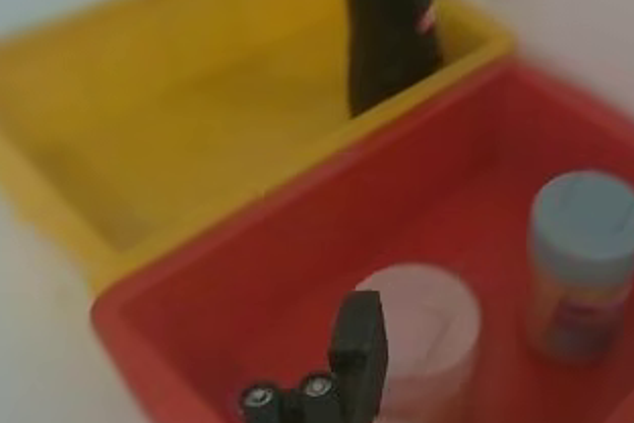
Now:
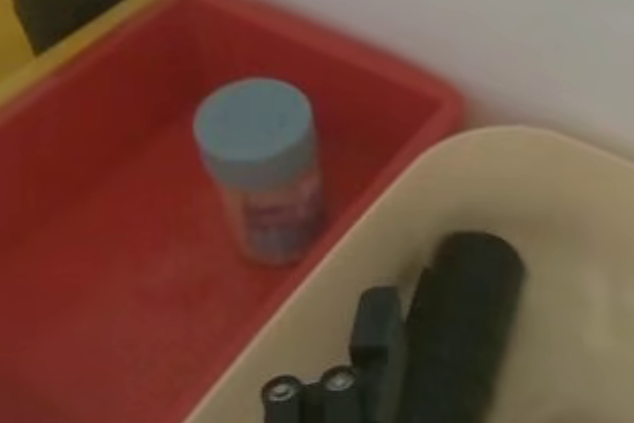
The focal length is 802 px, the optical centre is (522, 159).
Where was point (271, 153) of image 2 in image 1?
[610, 257]
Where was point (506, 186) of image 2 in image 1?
out of view
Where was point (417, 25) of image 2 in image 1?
out of view
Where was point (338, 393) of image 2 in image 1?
on the gripper
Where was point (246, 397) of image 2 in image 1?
out of view
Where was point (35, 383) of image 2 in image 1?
out of view
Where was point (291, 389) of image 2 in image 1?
on the gripper
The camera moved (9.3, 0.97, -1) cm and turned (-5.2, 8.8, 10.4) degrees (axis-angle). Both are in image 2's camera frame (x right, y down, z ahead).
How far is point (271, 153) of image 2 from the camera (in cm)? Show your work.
Same point in image 1: (610, 257)
Lens distortion: small
Without the rotation = (610, 257) rotated by (5.2, -8.8, -10.4) degrees = (496, 177)
Disparity in x = 496 - 271 = 225 px
Pixels from centre = 496 - 522 = -26 px
Depth = (focal length × move right - pixels from centre × move ahead) / disparity = (802 × 9.3 - (-26) × (-1)) / 225 = (7458.6 - 26) / 225 = 7432.6 / 225 = 33.0 cm
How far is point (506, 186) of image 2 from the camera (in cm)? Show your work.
Same point in image 1: out of view, so can't triangulate
Depth by eye ≈ 37.1 cm
